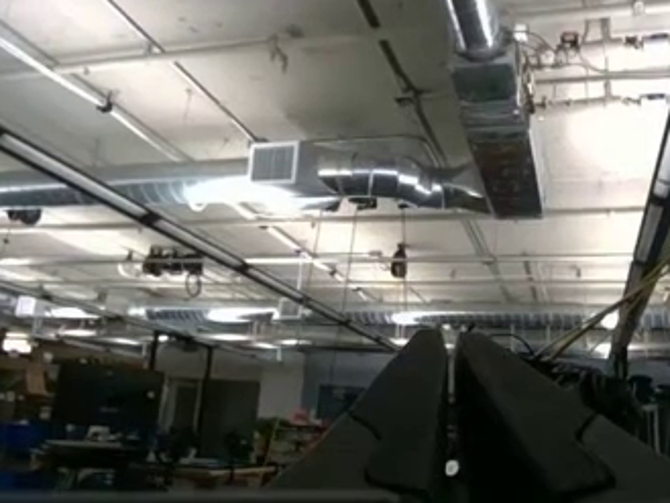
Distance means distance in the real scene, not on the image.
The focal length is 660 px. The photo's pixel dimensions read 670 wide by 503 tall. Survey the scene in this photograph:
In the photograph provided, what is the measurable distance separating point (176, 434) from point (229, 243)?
1330 mm

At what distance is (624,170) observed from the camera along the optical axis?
316.4 cm

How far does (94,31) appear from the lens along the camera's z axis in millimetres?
2775

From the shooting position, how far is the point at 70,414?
14.284 ft

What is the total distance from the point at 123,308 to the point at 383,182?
256.4 cm

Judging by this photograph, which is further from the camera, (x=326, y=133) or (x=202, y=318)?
(x=202, y=318)

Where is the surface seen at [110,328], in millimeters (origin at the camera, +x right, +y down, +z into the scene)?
(-1558, 542, 4777)

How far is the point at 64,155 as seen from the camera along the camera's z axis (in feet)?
12.404

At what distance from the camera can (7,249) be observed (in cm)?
485.1

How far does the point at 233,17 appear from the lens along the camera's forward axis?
101.46 inches

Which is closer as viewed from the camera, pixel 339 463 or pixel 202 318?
pixel 339 463

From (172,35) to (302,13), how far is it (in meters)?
0.589

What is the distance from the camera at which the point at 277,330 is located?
15.222 ft

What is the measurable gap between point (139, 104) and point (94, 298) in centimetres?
205.9

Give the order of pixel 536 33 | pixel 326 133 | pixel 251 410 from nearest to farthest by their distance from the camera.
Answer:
pixel 536 33, pixel 326 133, pixel 251 410

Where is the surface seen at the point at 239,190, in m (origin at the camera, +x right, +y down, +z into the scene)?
(-0.460, -0.299, 3.276)

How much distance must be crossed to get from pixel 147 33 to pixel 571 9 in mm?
1662

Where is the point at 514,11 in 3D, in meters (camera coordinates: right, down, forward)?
(0.633, -0.848, 2.267)

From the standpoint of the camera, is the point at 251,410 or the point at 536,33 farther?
the point at 251,410

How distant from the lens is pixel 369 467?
0.061 metres

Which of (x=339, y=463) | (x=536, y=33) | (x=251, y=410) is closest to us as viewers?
(x=339, y=463)

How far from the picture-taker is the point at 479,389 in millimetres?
83

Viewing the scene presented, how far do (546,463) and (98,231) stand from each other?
16.468 feet
